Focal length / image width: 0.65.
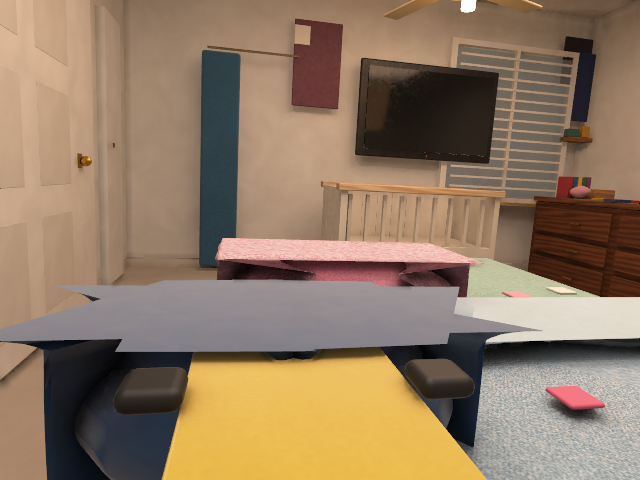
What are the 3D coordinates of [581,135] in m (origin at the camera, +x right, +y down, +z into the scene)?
(3.057, -1.222, 4.979)

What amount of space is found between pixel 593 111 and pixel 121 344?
5938mm

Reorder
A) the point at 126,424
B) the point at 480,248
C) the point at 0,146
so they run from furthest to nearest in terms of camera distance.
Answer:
the point at 480,248 → the point at 0,146 → the point at 126,424

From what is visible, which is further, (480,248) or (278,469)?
(480,248)

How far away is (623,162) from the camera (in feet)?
15.080

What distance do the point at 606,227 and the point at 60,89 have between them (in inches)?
168.96

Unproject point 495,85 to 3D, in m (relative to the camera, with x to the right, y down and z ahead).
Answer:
(1.949, -1.716, 4.729)

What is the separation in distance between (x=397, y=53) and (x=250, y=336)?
189.52 inches

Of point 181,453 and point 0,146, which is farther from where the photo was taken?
point 0,146

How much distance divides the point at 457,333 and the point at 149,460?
0.366 meters

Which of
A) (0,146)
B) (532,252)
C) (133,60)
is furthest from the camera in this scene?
(532,252)

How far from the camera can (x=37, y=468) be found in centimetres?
144.8

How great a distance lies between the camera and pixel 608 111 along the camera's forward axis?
479.9cm

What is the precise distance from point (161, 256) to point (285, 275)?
3.811m

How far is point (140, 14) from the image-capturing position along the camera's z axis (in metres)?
4.138

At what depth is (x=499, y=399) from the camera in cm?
69.0

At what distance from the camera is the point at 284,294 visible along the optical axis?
2.021 feet

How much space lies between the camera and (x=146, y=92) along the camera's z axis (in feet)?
13.957

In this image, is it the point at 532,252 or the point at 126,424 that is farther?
the point at 532,252

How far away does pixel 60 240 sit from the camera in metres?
2.592

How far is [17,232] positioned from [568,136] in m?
5.354

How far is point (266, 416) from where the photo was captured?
321 millimetres

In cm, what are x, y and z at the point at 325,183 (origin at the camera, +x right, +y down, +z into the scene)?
(5.5, -56.1, 422.8)
